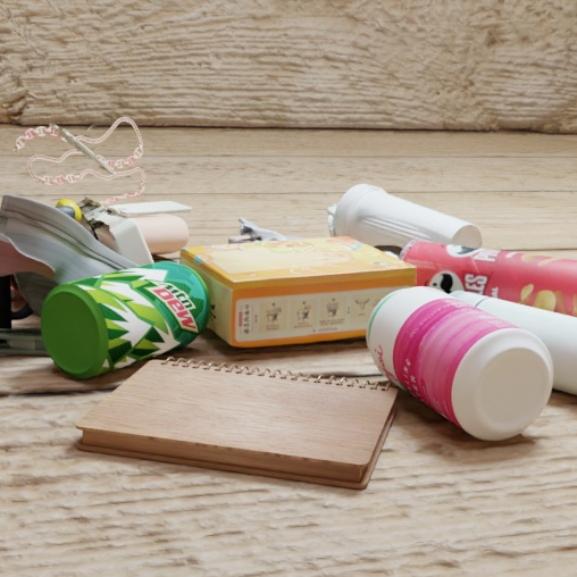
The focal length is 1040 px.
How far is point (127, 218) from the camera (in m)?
1.095
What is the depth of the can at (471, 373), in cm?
83.8
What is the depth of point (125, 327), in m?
0.888
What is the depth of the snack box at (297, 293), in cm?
103.4
